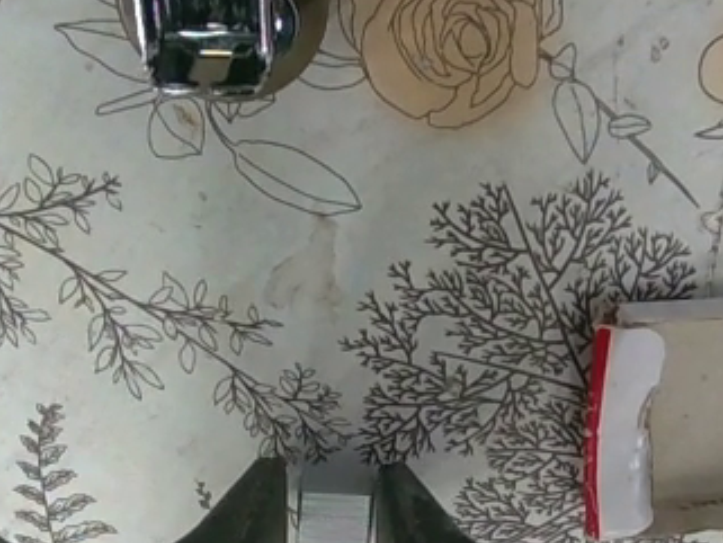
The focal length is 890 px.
How far is pixel (406, 325) from me, looking through this camera? Use inches. Roughly is fine. 6
How far back from the lens is pixel (625, 379)? Use inches. Roughly is fine. 5
Is distance camera to pixel (548, 487) smaller than 11 inches? Yes.
What distance is there between pixel (595, 519) and pixel (625, 379)? Use inches. Roughly is fine. 1
